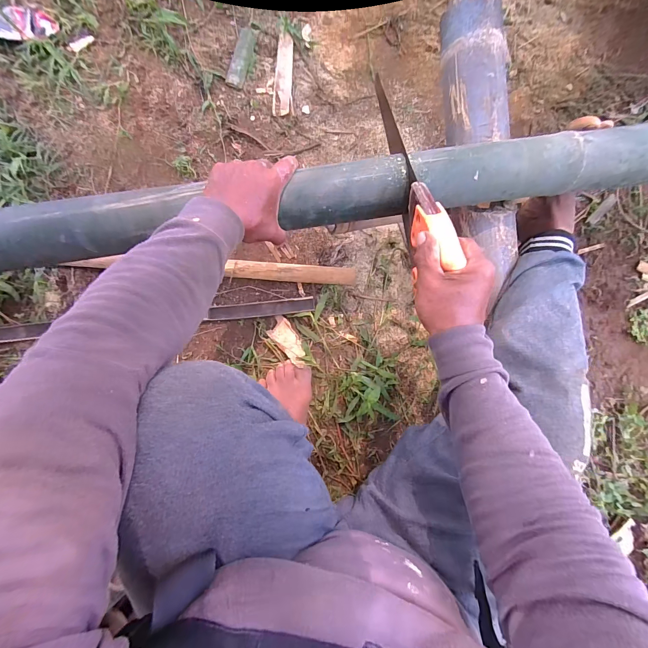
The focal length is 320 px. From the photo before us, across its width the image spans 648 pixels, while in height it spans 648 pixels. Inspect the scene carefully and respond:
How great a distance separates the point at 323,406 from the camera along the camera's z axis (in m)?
0.611

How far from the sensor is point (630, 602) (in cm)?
20.8

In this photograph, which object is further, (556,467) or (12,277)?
(12,277)

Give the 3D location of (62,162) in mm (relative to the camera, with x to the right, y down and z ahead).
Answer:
(-520, -322, 638)

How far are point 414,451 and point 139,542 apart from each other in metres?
0.350

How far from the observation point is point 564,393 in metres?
0.389

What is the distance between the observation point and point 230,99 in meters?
0.680

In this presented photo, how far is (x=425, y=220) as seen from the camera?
0.360 metres

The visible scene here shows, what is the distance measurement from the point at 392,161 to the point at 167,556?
1.556 ft

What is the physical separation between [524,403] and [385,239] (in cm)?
41.3

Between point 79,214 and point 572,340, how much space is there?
26.95 inches

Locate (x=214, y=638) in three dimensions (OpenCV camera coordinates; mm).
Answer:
(-56, 161, 164)

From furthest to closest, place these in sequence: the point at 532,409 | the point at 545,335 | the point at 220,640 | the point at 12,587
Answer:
the point at 545,335 > the point at 532,409 > the point at 220,640 > the point at 12,587

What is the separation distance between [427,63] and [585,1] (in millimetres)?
478

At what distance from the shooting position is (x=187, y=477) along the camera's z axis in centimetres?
19.3

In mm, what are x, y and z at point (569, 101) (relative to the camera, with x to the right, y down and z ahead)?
(578, -524, 758)

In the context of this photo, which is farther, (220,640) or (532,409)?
(532,409)

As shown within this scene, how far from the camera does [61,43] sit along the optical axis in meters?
0.659

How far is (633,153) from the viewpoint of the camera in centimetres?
43.2

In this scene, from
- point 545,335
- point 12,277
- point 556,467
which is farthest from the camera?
point 12,277

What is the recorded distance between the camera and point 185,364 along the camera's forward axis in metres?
0.250

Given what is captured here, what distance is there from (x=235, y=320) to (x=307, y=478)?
395 millimetres

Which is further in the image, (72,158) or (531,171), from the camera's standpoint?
(72,158)
